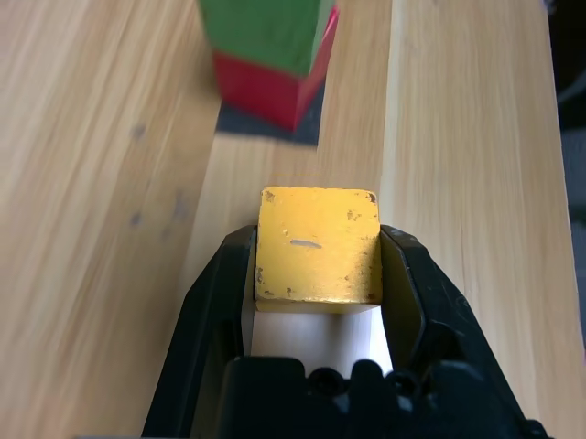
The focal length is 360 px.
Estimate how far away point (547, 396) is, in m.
0.142
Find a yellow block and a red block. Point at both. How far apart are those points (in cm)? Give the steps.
Yellow block: at (318, 247), depth ≈ 11.5 cm
Red block: at (269, 93), depth ≈ 15.1 cm
Offset across the image ≈ 6.4 cm
Depth offset = 15.1 − 11.5 = 3.6 cm
Total distance = √(offset across the image² + depth offset²) = √(6.4² + 3.6²) = 7.3 cm
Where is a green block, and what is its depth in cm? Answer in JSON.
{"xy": [276, 34], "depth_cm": 12.0}
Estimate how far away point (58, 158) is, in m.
0.162
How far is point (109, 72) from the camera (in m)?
0.178
